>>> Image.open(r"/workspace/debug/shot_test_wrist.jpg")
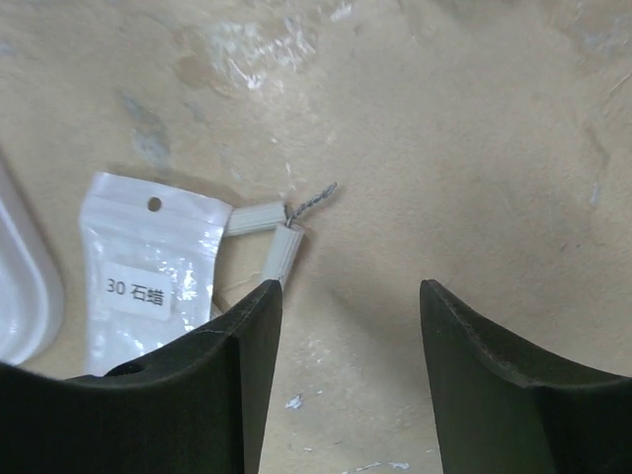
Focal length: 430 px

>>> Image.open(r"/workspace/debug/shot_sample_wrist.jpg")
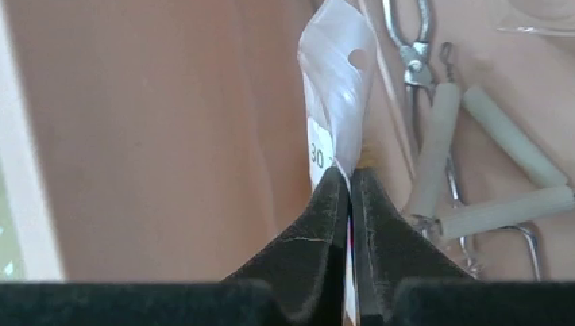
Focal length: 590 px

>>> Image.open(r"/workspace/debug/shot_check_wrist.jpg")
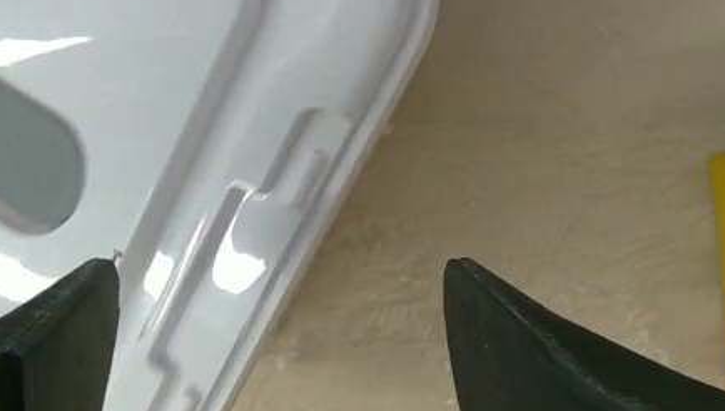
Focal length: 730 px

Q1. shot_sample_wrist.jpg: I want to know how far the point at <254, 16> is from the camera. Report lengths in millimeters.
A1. It's 232mm away.

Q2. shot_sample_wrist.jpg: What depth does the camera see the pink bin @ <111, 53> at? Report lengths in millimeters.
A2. 153mm, roughly.

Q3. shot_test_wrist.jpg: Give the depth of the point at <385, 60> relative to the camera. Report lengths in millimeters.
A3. Roughly 163mm.

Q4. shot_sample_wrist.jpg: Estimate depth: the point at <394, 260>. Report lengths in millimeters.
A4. Maybe 86mm.

